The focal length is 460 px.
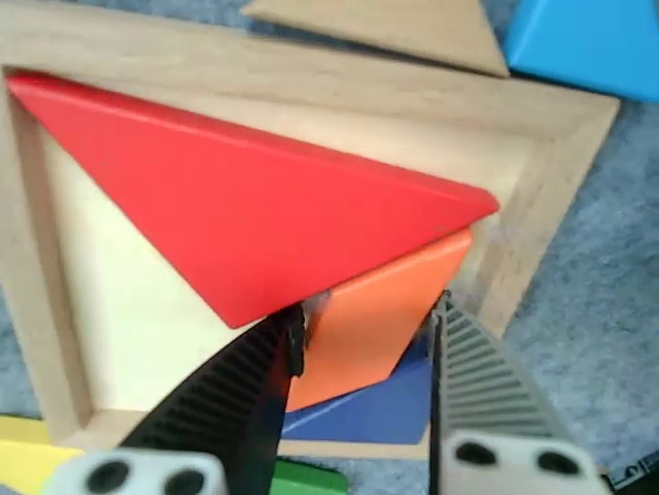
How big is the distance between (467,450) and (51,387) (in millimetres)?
108

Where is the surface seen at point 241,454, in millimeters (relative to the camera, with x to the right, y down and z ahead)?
(-15, 36, 80)

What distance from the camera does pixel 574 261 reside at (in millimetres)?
119

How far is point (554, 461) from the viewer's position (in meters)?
0.070

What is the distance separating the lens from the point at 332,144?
0.311ft

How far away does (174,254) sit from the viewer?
100 mm

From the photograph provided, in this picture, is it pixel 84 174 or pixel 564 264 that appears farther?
pixel 564 264

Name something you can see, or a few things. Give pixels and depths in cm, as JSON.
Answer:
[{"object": "big red triangle", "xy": [258, 217], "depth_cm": 9.6}, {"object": "tray floor", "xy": [125, 310], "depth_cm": 11.8}]

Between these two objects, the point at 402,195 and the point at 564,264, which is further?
the point at 564,264

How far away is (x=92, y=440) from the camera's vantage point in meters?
0.137

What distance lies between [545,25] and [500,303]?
64 mm

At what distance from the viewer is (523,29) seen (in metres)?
0.081

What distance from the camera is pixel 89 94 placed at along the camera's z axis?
0.083m

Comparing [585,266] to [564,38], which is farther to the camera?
[585,266]

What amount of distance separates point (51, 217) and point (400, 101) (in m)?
0.076

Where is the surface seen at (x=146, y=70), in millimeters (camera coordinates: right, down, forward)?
(-31, -30, 80)

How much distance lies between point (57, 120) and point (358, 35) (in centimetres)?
5.5

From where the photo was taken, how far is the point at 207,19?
84mm
